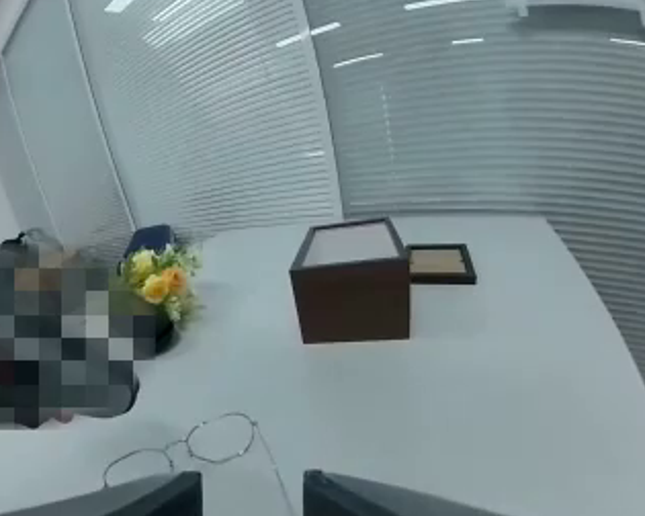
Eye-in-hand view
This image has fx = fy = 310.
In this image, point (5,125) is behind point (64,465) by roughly 153.0 centimetres.
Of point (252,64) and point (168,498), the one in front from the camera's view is point (168,498).
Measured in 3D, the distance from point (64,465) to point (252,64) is 109.0 centimetres.
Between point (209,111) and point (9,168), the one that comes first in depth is point (209,111).
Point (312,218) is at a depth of 102.6 centimetres.
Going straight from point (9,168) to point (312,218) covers 292.5 centimetres.
